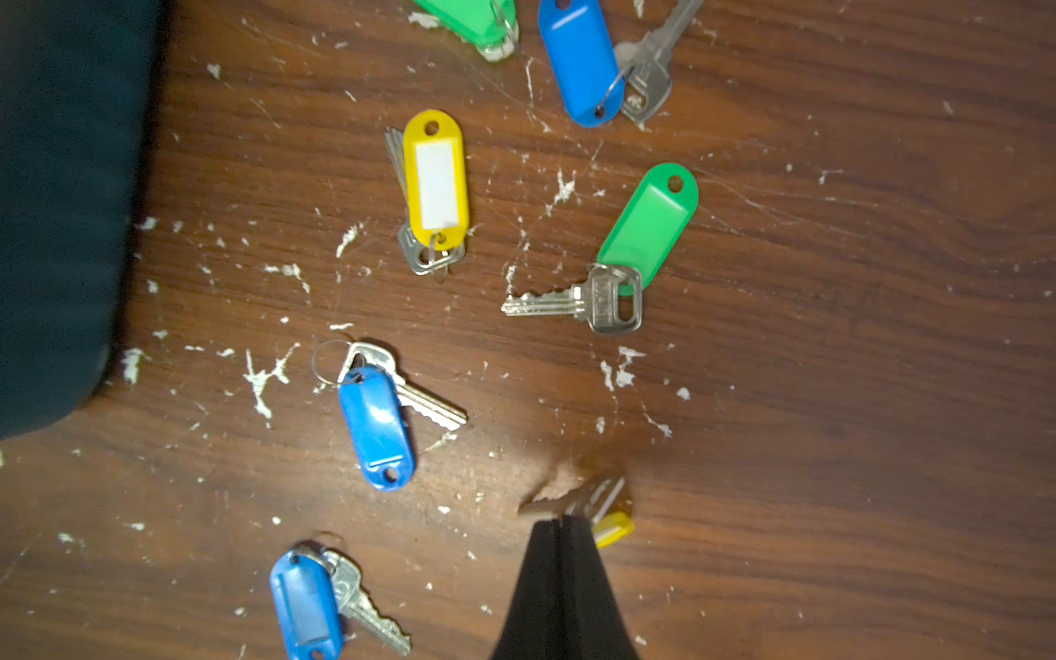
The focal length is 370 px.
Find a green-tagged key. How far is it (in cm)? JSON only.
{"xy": [661, 207], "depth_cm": 14.2}
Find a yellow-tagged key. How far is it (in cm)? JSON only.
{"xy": [434, 157], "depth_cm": 14.7}
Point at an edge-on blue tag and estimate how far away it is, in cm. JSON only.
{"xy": [368, 397], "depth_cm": 14.9}
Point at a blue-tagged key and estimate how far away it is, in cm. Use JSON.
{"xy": [573, 28], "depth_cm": 13.8}
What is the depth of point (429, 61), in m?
0.150
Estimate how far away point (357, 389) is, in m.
0.149
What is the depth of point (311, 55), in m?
0.152
